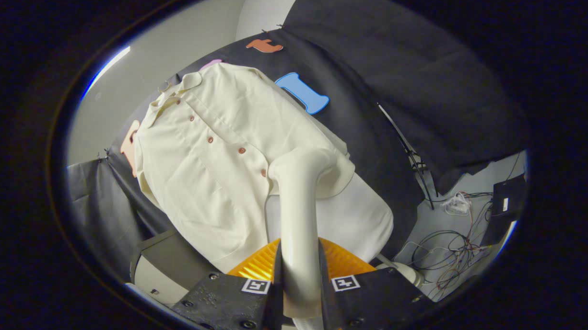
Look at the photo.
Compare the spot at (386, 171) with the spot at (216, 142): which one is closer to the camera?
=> the spot at (216, 142)
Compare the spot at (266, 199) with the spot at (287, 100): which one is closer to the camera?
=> the spot at (266, 199)
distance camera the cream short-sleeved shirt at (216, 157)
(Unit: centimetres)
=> 29.1 cm
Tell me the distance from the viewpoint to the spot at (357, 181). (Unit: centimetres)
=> 28.3 cm
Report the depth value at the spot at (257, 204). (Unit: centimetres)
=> 26.8 cm
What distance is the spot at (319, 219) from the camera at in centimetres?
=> 26.5 cm
